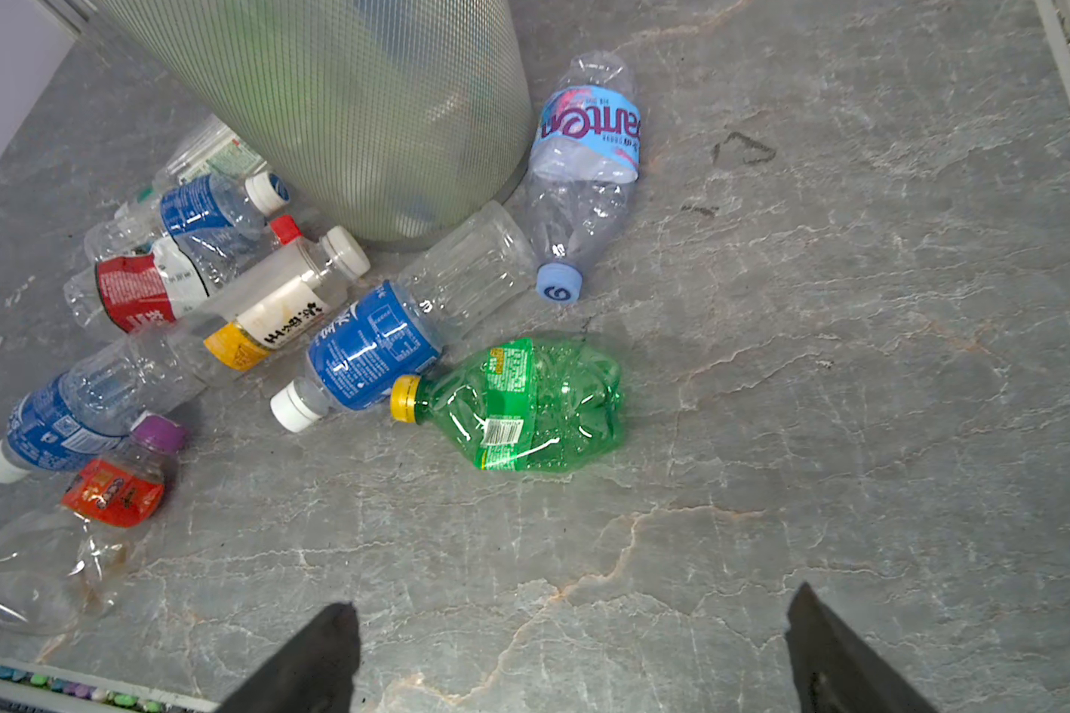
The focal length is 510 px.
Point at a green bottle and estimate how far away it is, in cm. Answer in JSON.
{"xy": [527, 407], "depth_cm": 33.3}
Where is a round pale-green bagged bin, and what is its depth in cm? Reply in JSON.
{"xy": [331, 23], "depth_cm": 26.2}
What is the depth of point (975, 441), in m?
0.305
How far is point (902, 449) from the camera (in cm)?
31.1
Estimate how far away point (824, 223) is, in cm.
37.8
